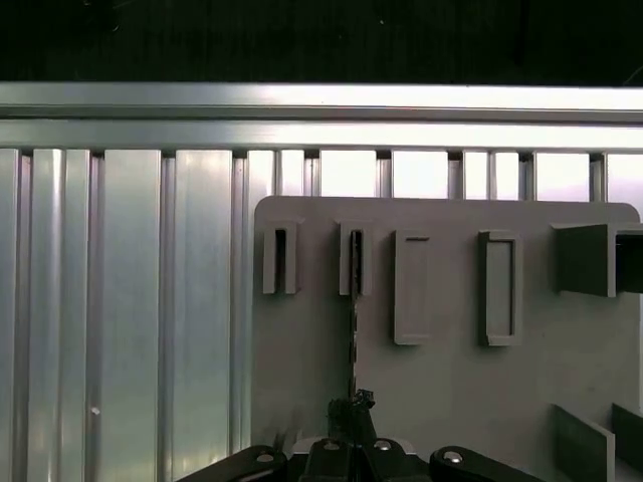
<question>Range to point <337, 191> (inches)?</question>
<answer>Close to 8.5 in.</answer>
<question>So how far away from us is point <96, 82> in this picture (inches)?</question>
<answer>It's roughly 8.5 in from the lens.</answer>
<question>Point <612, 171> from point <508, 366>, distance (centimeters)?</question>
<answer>~12.3 cm</answer>
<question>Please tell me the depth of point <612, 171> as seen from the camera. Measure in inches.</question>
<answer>Estimated at 8.6 in.</answer>
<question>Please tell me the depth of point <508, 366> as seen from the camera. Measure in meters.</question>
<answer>It's roughly 0.211 m from the lens.</answer>
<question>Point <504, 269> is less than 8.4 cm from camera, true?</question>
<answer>no</answer>
